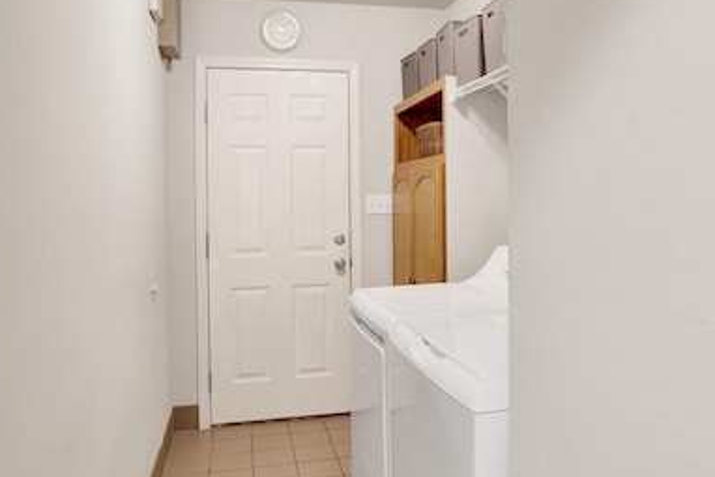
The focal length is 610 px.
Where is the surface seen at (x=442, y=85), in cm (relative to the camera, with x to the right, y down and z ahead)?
(40, -72, 277)

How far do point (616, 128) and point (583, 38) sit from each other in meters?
0.16

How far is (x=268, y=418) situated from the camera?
11.8 feet

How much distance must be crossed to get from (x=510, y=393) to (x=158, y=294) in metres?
2.24

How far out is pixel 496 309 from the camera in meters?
1.96

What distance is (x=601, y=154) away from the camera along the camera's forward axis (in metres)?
0.83

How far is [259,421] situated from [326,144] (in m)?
1.64

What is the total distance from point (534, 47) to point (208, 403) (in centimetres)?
304

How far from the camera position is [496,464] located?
1203mm

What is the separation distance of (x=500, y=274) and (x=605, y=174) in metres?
1.56

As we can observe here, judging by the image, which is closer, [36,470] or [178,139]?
[36,470]

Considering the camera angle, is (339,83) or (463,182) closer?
(463,182)

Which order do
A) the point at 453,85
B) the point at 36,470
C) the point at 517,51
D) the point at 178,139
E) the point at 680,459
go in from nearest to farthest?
1. the point at 680,459
2. the point at 517,51
3. the point at 36,470
4. the point at 453,85
5. the point at 178,139

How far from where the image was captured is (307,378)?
3620 mm

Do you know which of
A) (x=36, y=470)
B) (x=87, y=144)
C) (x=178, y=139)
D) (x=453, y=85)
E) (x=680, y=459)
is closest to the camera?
(x=680, y=459)

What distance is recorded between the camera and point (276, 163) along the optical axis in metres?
3.54

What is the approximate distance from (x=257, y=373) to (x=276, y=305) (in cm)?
39

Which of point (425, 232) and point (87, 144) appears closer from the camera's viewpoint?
point (87, 144)

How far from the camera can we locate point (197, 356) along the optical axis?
353 cm

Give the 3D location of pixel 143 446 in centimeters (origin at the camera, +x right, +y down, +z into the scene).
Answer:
(-84, 82, 255)

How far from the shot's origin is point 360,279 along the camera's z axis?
3.63m

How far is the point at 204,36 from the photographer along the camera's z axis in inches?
135

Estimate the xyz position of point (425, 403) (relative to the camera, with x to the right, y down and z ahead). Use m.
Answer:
(0.17, 0.39, 1.47)
